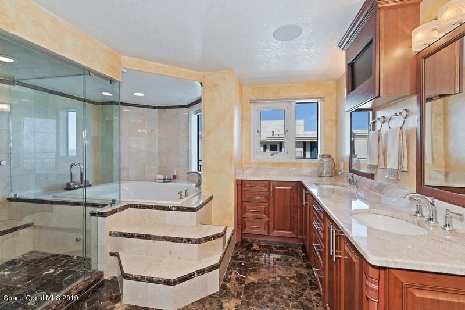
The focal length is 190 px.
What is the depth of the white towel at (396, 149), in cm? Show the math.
Opposite edges: (398, 126), (396, 179)
True span ≈ 37.3 cm
Span in the image = √((398 − 396)² + (179 − 126)²) = 53 px
Distance = focal length × true span ÷ span in the image = 190 × 37.3 ÷ 53 = 133.7 cm
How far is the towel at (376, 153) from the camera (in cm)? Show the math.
Opposite edges: (375, 130), (375, 172)
True span ≈ 35.7 cm
Span in the image = 172 − 130 = 42 px
Distance = focal length × true span ÷ span in the image = 190 × 35.7 ÷ 42 = 161.5 cm
